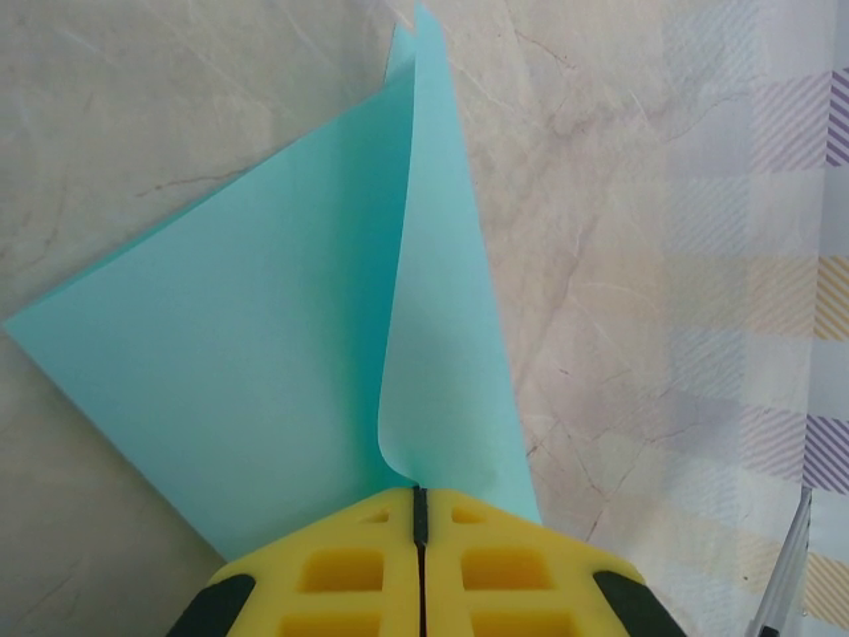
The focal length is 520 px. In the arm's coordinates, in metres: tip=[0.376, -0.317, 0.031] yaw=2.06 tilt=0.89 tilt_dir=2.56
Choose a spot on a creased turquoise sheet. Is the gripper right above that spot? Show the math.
Creased turquoise sheet: at (289, 344)
Spot straight below the gripper: (381, 501)
Offset right in the picture ≈ -0.022 m
Offset up in the picture ≈ 0.032 m
Picture right, in the arm's axes = (cos(yaw), sin(yaw)) = (cos(2.06), sin(2.06)) = (-0.470, 0.883)
Picture up, in the arm's axes = (-sin(yaw), cos(yaw)) = (-0.883, -0.470)
Move = offset right × picture right + offset up × picture up = -0.022 × (-0.470, 0.883) + 0.032 × (-0.883, -0.470) = (-0.018, -0.034) m
New position = tip + move = (0.376, -0.317) + (-0.018, -0.034) = (0.358, -0.351) m
Distance to move = √((-0.018)² + (-0.034)²) = 0.038 m
Lined up (within 0.02 m)? 0.038 ≥ 0.02, so no
